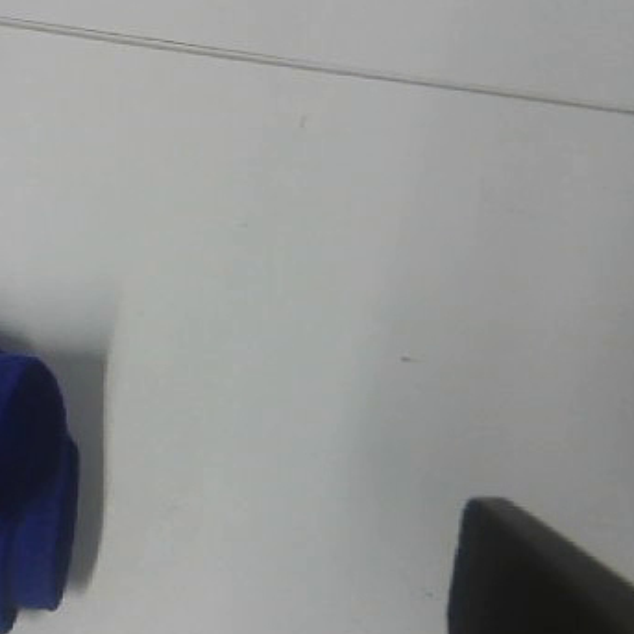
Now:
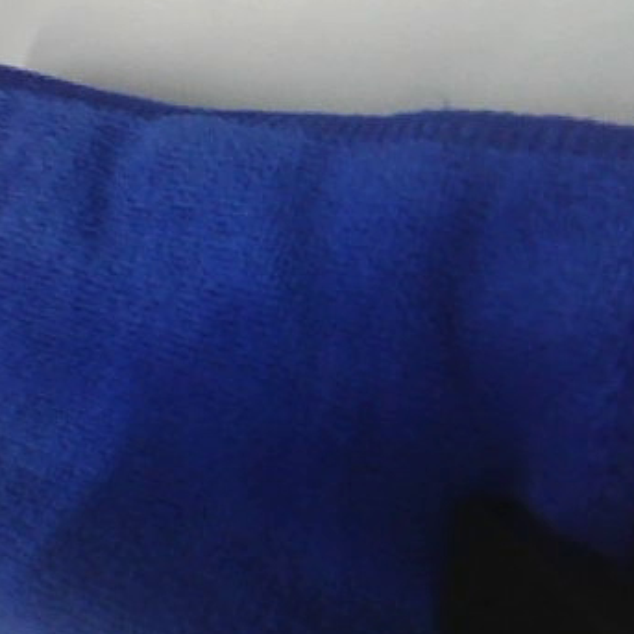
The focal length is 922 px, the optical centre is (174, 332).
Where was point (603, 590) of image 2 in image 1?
on the gripper
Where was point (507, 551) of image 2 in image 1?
on the gripper
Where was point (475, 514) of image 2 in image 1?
on the gripper
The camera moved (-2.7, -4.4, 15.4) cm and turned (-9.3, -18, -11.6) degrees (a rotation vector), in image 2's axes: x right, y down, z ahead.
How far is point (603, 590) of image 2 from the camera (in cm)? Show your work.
In image 1: it moves with the camera, so can't triangulate
Depth ≈ 9.3 cm
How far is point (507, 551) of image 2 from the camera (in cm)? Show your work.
In image 1: it moves with the camera, so can't triangulate
Depth ≈ 10.1 cm
